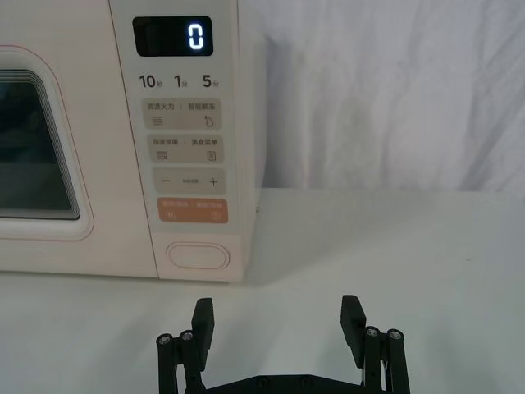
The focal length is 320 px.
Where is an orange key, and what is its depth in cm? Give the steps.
Location: (194, 211)
Edges: (158, 209), (227, 211)
Apparent size = sqrt((227 - 158)^2 + (211 - 209)^2) = 69 px
Actual size ≈ 5.8 cm
Depth = focal length * actual size / apparent size = 320 * 5.8 / 69 = 26.9 cm
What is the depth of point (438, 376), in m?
0.232
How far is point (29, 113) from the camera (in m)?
0.248
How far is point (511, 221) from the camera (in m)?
0.429
